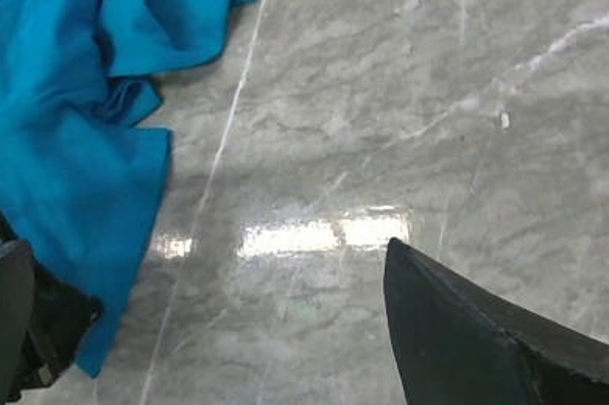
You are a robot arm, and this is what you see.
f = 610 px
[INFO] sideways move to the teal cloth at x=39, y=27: 11.7 centimetres to the left
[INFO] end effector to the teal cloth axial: 24.4 centimetres
